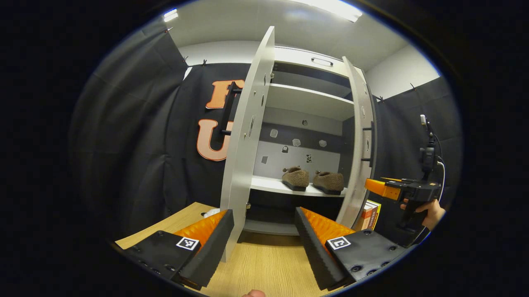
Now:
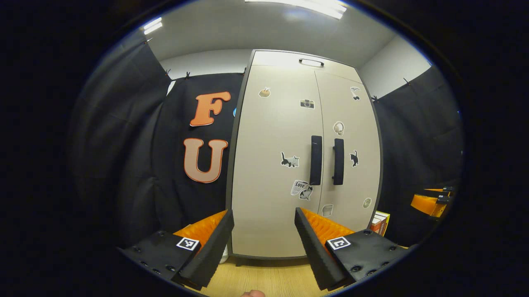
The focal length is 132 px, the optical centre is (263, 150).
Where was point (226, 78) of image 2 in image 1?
[241, 68]
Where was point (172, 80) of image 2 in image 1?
[189, 66]
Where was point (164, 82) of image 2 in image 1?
[182, 67]
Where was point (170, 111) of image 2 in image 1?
[186, 94]
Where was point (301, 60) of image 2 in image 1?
[313, 59]
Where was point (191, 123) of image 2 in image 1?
[207, 106]
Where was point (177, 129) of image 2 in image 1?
[192, 111]
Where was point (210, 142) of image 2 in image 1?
[224, 124]
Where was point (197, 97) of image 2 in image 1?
[214, 83]
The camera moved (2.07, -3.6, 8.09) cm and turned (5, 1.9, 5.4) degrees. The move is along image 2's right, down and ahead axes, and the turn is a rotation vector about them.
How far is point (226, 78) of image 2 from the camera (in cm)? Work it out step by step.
Match in image 1: (241, 68)
Lens distortion: too large to triangulate
Depth ≈ 89.9 cm
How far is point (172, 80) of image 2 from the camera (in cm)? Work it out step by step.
Match in image 1: (189, 66)
Lens distortion: too large to triangulate
Depth ≈ 84.5 cm
